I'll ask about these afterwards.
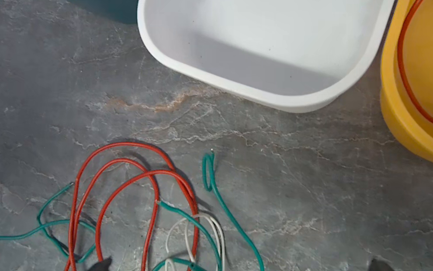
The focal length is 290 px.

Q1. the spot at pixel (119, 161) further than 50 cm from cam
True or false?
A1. False.

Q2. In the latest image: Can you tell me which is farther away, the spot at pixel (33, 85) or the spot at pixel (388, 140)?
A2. The spot at pixel (33, 85).

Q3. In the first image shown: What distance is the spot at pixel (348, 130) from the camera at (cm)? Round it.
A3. 21 cm.

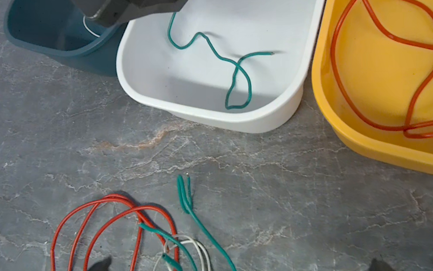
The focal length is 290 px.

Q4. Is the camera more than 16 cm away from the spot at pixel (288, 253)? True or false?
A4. True.

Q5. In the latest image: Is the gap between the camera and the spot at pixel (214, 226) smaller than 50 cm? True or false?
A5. True.

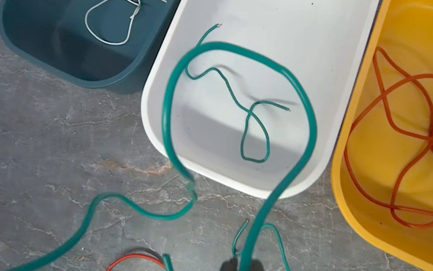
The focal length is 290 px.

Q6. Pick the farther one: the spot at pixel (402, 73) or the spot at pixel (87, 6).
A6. The spot at pixel (87, 6).

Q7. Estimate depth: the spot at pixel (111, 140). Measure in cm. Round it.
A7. 33 cm.

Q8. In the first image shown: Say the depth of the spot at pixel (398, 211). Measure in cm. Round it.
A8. 19 cm.

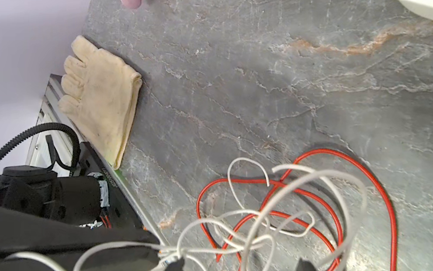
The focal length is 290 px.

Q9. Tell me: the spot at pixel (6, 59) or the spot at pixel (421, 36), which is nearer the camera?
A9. The spot at pixel (421, 36).

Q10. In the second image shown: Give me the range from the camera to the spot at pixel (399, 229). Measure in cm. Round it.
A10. 20 cm.

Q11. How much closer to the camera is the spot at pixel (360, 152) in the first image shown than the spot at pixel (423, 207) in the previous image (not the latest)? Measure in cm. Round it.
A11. 5 cm.

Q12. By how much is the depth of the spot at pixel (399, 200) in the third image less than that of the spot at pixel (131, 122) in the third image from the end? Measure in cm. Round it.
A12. 5 cm.

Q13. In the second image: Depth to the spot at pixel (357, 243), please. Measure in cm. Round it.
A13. 21 cm.

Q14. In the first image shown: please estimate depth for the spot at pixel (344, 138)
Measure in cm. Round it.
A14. 21 cm.

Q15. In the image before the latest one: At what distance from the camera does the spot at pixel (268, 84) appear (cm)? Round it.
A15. 30 cm.

